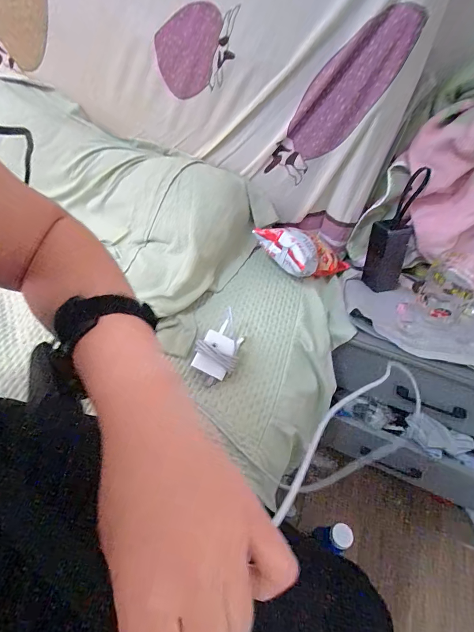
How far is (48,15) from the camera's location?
0.630 m

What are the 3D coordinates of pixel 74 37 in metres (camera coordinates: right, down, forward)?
(-0.297, -0.508, 0.642)

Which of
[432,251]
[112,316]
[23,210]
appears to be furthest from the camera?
[432,251]

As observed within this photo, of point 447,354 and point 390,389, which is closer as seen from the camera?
point 447,354

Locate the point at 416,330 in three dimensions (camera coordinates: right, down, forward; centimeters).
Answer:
(32.2, 2.5, 63.2)

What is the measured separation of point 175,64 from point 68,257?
494 millimetres

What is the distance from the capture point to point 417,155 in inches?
23.29

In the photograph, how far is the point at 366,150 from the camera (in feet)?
1.979

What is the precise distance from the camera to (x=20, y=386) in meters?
0.522

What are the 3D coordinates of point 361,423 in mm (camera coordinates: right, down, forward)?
(261, 226, 739)

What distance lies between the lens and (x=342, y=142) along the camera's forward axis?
1.970 ft

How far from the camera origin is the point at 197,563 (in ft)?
0.592

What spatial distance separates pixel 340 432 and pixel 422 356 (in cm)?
24.5

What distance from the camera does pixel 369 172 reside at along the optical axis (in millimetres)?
629

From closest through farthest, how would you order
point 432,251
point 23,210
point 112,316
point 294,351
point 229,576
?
1. point 229,576
2. point 112,316
3. point 23,210
4. point 294,351
5. point 432,251

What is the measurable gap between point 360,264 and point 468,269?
19.1 cm

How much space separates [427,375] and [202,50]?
2.195 feet

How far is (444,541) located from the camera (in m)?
0.846

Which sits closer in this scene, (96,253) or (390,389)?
(96,253)

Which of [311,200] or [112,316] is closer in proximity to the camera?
[112,316]

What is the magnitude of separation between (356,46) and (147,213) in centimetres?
40.3

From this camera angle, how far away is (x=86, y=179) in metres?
0.667

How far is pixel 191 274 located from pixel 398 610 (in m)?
0.862
